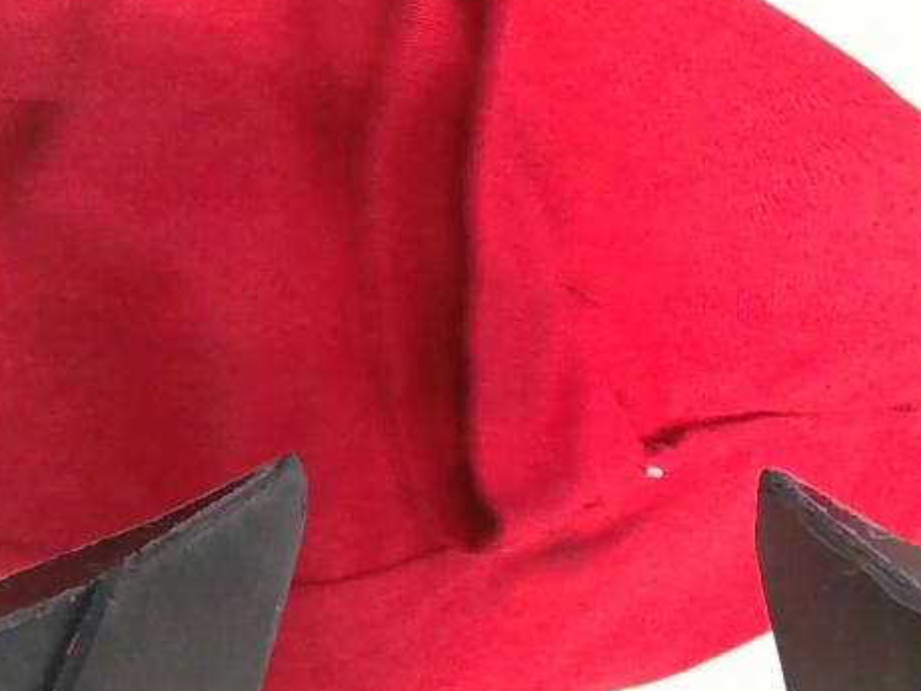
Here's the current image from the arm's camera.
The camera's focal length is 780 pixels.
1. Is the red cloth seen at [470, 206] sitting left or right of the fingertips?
Left
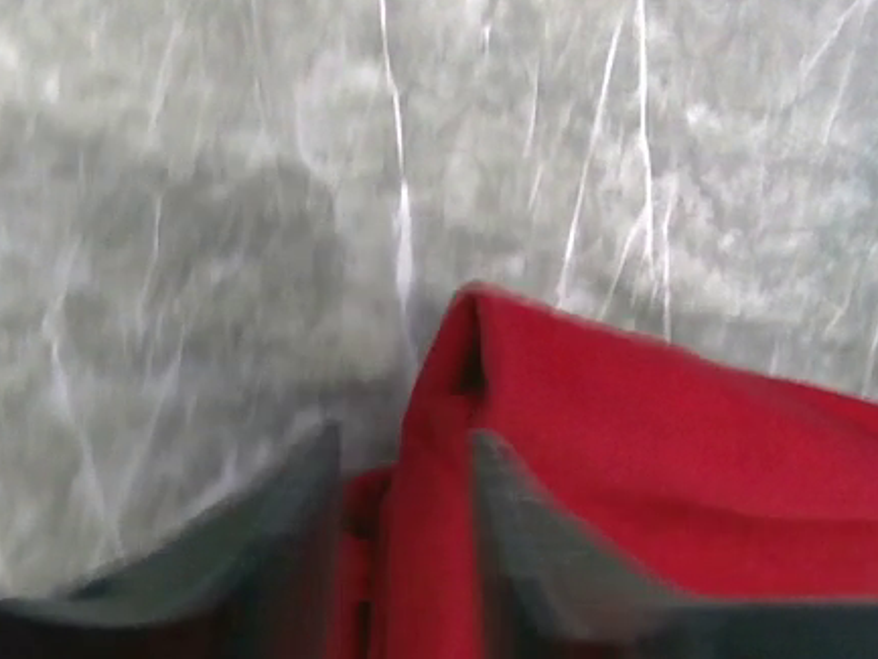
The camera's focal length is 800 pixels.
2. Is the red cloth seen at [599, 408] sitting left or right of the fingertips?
Right
